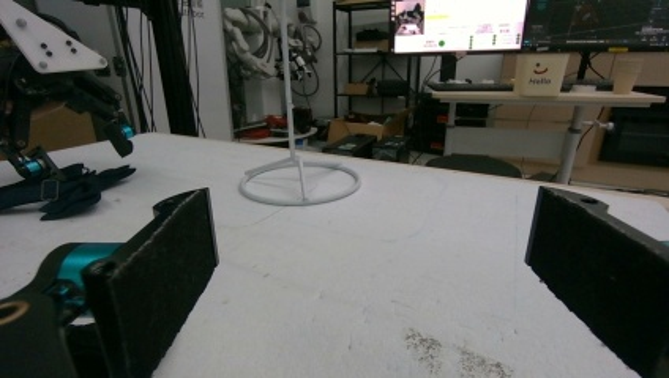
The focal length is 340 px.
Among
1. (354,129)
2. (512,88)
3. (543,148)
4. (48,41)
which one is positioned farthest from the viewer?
(354,129)

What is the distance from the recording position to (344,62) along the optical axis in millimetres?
3439

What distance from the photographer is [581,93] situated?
1.307 meters

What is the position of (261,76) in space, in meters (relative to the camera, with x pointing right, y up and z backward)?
(-0.638, 0.994, -2.992)

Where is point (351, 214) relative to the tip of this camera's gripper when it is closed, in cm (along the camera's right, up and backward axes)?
(0.7, -1.5, -20.7)

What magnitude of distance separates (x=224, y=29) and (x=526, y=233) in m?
2.969

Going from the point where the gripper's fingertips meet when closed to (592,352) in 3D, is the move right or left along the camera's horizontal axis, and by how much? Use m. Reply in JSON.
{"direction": "right", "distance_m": 0.120}

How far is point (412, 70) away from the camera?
311.7 cm

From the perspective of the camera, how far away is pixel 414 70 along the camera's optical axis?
10.212 ft

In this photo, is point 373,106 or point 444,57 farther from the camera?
point 373,106

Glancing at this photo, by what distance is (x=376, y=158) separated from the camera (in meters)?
1.873

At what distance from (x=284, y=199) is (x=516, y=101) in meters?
1.248

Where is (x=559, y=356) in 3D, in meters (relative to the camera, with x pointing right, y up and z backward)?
(0.111, -0.083, -0.168)

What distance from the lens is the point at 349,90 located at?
3.276 m

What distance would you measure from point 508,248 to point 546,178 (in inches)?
88.56

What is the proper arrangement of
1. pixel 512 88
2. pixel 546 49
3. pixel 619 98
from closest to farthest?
pixel 619 98
pixel 512 88
pixel 546 49

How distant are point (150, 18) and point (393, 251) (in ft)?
4.913

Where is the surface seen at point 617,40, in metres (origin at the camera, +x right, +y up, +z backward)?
(1.180, 0.623, -1.414)

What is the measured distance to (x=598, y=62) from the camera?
166.5cm

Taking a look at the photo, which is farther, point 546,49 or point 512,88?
point 546,49

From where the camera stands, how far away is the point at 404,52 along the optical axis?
1.667 m

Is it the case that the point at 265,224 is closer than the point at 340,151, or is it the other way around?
the point at 265,224

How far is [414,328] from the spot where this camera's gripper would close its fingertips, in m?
0.107

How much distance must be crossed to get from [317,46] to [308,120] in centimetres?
71.9

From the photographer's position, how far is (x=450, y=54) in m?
1.631

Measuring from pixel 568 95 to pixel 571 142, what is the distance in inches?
18.72

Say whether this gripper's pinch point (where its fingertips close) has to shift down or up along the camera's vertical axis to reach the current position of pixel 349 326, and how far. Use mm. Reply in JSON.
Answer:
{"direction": "down", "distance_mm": 67}
